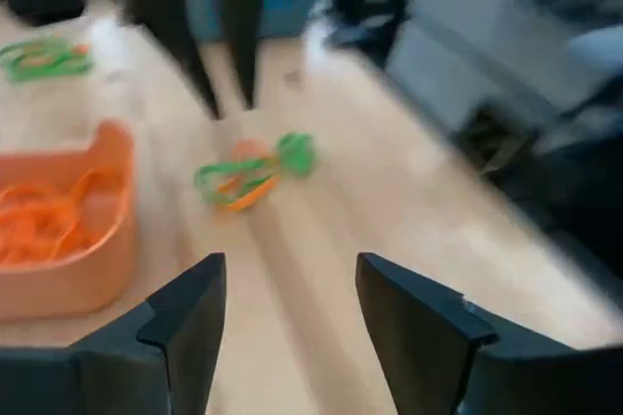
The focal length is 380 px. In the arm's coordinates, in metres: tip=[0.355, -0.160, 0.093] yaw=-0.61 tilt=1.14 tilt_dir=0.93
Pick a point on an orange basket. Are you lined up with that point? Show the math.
Orange basket: pixel (66, 286)
Going straight down, the gripper lands at: (268, 394)
Error right in the image ≈ -0.093 m
Error up in the image ≈ 0.029 m
Image right, in the arm's axes = (cos(yaw), sin(yaw)) = (cos(-0.61), sin(-0.61)) = (0.820, -0.573)
Image up, in the arm's axes = (-sin(yaw), cos(yaw)) = (0.573, 0.820)
Move = error right · image right + error up · image up = -0.093 · (0.820, -0.573) + 0.029 · (0.573, 0.820) = (-0.060, 0.077) m
Target = tip + move = (0.355, -0.160) + (-0.060, 0.077) = (0.295, -0.083) m
Distance to move = √((-0.060)² + 0.077²) = 0.098 m
Lined up (within 0.02 m)? 0.098 ≥ 0.02, so no
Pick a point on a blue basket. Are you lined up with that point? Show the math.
Blue basket: pixel (292, 24)
Going straight down, the gripper lands at: (268, 394)
Error right in the image ≈ 0.030 m
Error up in the image ≈ 0.381 m
Image right, in the arm's axes = (cos(yaw), sin(yaw)) = (cos(-0.61), sin(-0.61)) = (0.820, -0.573)
Image up, in the arm's axes = (-sin(yaw), cos(yaw)) = (0.573, 0.820)
Move = error right · image right + error up · image up = 0.030 · (0.820, -0.573) + 0.381 · (0.573, 0.820) = (0.243, 0.295) m
Target = tip + move = (0.355, -0.160) + (0.243, 0.295) = (0.598, 0.135) m
Distance to move = √(0.243² + 0.295²) = 0.382 m
Lined up (within 0.02 m)? 0.382 ≥ 0.02, so no
